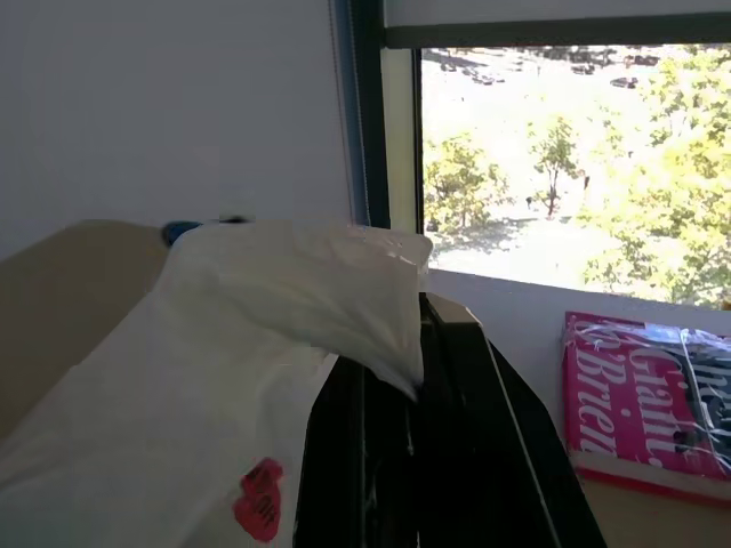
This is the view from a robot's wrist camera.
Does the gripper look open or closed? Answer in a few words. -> It looks closed.
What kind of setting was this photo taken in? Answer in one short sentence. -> It is indoors, beside a window that looks out on sunlit trees.
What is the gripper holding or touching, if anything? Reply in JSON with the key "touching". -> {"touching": "thin white sheet or bag with a red mark"}
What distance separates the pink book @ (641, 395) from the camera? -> about 33.5 cm
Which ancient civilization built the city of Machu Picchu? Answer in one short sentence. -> Machu Picchu was built by the Inca.
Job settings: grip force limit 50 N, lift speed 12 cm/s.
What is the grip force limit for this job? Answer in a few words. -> 50 N
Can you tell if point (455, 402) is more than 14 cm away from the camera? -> no
